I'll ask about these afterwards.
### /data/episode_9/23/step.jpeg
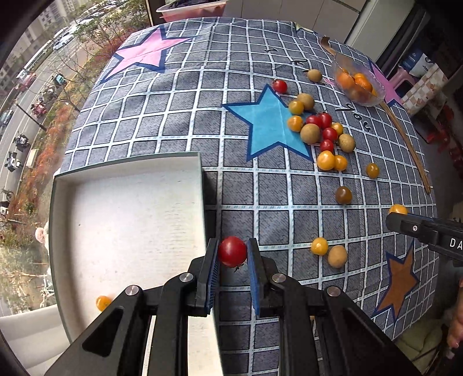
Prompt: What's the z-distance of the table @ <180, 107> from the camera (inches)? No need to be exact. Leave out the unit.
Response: 9

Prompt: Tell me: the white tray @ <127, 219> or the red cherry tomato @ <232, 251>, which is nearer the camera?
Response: red cherry tomato

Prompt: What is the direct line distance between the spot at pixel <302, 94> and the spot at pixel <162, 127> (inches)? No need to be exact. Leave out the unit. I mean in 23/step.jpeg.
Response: 8

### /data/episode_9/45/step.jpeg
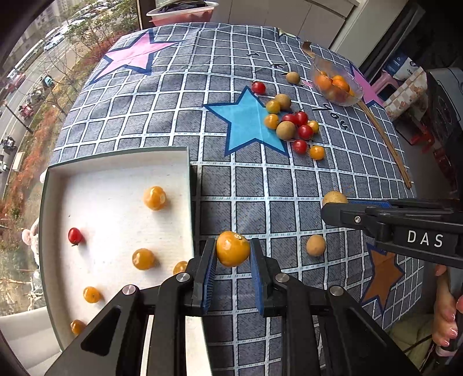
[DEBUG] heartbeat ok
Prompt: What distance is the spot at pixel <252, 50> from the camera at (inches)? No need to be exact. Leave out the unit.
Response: 12

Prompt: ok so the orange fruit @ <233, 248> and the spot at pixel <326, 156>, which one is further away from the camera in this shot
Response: spot at pixel <326, 156>

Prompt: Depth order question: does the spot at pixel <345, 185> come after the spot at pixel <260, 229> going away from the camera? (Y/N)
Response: Y.

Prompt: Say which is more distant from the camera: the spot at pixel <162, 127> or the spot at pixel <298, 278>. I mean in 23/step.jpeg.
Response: spot at pixel <162, 127>

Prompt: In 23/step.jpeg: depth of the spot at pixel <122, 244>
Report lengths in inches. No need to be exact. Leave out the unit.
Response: 7

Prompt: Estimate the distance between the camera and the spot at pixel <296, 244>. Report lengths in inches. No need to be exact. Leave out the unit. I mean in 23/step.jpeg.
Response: 7

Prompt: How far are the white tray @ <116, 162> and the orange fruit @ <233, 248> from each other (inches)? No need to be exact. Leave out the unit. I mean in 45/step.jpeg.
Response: 7

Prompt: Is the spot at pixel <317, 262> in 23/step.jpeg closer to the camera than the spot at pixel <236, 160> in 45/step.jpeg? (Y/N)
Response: Y.

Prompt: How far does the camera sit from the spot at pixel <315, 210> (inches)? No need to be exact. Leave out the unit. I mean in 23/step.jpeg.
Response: 8

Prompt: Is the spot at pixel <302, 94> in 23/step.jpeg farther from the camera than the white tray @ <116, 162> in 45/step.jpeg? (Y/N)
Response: Y.

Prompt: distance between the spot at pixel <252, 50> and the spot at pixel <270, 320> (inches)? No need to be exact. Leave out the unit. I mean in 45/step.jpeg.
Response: 20

